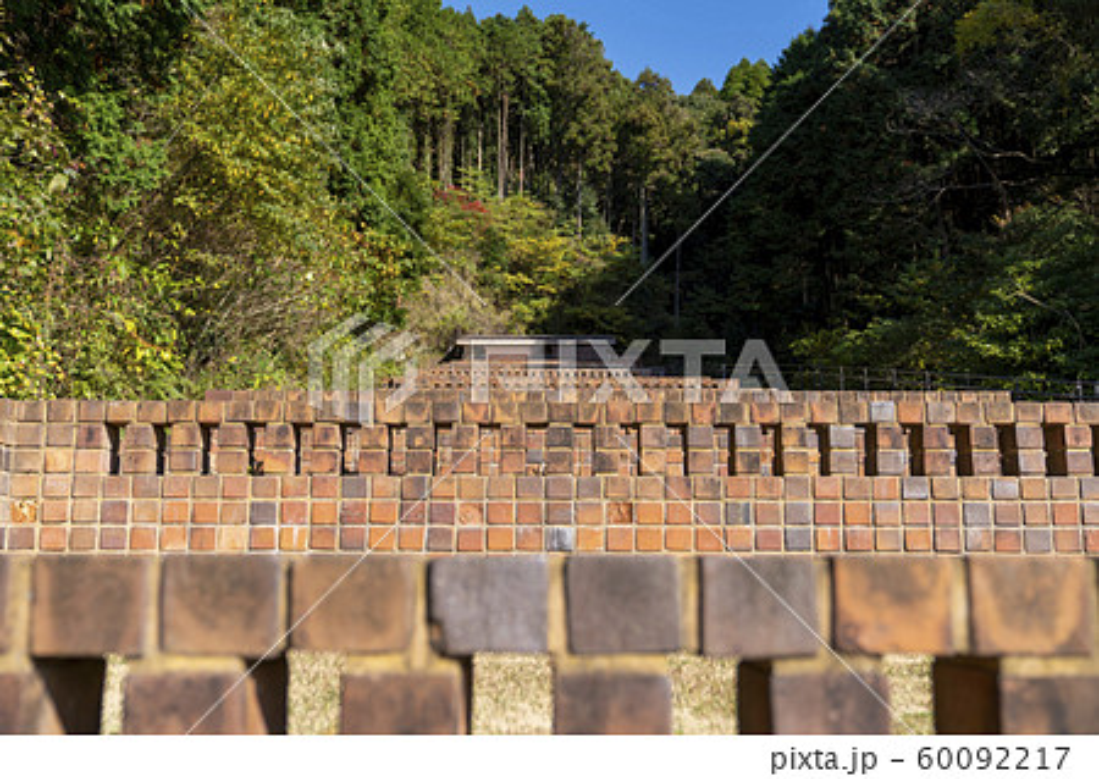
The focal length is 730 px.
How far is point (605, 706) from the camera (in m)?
0.646
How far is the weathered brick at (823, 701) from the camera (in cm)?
65.7
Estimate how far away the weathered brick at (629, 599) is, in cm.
63.6
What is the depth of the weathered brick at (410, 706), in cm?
65.0
